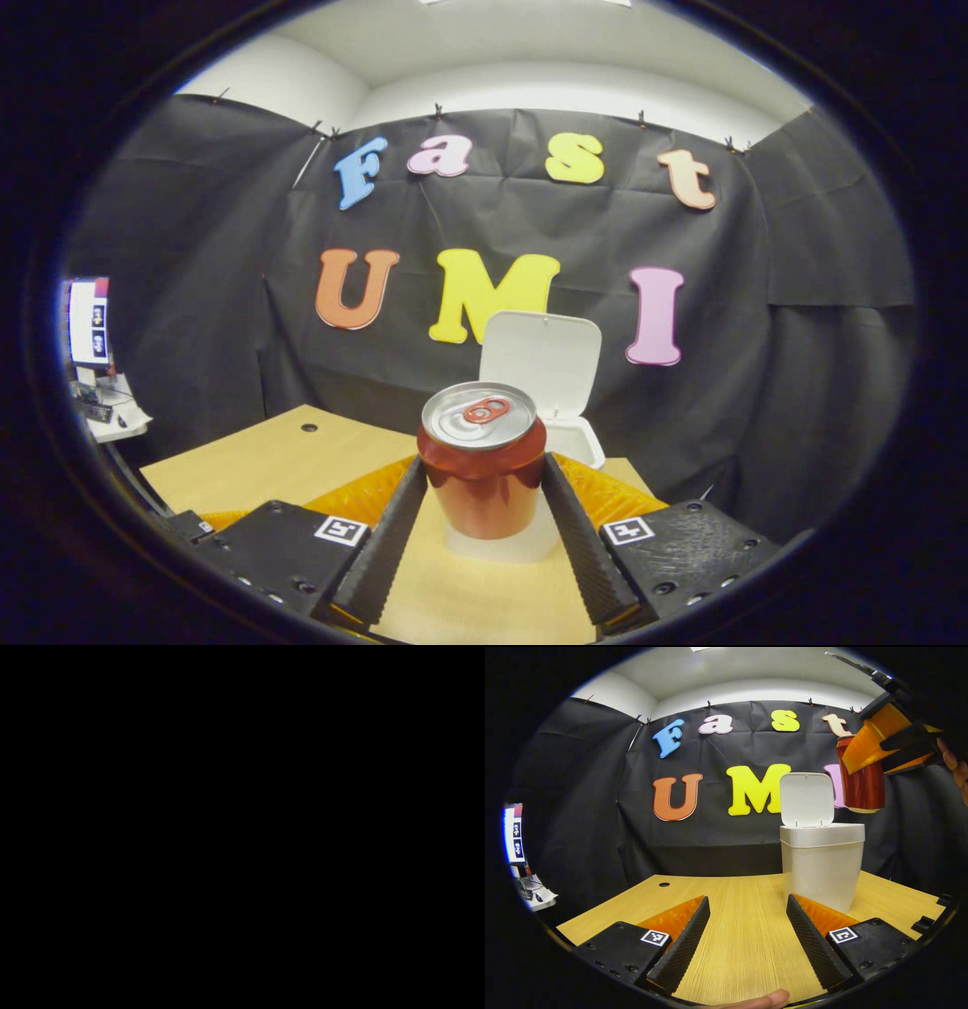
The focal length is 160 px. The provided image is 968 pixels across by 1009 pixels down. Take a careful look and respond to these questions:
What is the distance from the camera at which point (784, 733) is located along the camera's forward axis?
2.494ft

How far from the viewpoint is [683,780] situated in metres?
0.816

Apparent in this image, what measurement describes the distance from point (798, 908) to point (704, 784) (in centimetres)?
79.5

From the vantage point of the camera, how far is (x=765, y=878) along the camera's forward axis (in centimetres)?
64.8

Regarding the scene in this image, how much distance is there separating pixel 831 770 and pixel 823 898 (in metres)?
0.789

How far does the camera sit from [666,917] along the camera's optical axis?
100mm

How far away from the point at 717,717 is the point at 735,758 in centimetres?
41.8

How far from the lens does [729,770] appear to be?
78.8 centimetres

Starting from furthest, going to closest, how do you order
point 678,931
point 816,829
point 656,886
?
point 656,886, point 816,829, point 678,931

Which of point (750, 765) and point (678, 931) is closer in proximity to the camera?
point (678, 931)

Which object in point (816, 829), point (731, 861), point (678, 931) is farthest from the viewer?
point (731, 861)

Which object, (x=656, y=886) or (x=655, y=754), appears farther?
(x=655, y=754)

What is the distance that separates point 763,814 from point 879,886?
2.066 ft

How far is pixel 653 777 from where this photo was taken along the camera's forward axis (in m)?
0.824

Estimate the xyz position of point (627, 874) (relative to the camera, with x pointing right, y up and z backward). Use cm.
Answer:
(-61.4, -30.9, -80.9)

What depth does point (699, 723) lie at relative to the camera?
83.1cm

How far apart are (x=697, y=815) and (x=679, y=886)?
0.394m

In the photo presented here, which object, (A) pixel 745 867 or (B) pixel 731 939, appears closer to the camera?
(B) pixel 731 939

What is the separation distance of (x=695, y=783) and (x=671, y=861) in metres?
0.478

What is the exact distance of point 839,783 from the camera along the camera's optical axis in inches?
26.95

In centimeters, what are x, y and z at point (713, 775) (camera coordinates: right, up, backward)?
(-7.4, 31.4, -80.8)

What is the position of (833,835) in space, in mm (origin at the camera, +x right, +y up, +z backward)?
(201, -16, -255)

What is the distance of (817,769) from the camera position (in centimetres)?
72.4
